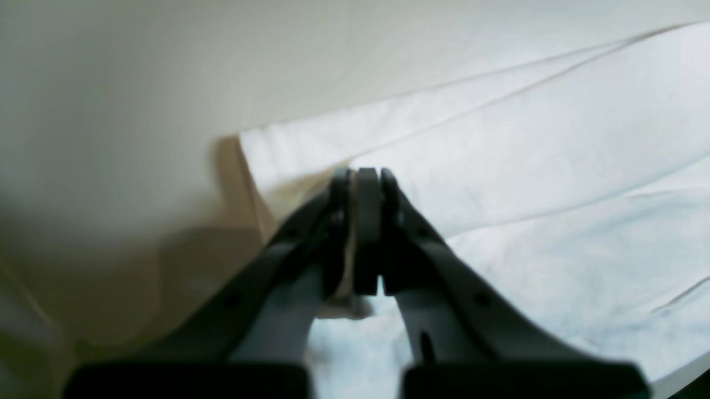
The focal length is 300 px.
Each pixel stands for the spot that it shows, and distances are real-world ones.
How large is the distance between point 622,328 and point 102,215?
0.29 metres

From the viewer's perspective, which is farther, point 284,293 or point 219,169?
point 219,169

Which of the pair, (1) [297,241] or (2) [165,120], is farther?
(2) [165,120]

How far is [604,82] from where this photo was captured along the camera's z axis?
0.15 metres

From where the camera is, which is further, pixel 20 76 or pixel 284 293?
pixel 20 76

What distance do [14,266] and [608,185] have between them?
1.010ft

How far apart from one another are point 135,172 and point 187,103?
0.140 feet

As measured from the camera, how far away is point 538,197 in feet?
0.52

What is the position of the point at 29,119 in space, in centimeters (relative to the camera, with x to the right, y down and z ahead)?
(-14.6, -3.7, 12.9)

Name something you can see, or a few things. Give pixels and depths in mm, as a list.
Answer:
- white T-shirt (527, 183): 158 mm
- pale table (167, 71): 137 mm

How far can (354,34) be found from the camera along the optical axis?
0.14 metres

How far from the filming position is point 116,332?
0.16 metres

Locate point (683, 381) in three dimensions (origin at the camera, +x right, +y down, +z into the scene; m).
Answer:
(0.202, 0.112, 0.183)

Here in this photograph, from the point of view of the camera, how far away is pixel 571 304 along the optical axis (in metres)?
0.17

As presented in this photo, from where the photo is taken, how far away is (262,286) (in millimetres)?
67

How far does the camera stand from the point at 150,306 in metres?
0.16

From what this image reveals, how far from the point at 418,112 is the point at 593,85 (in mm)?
91

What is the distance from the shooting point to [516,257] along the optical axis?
0.549 ft
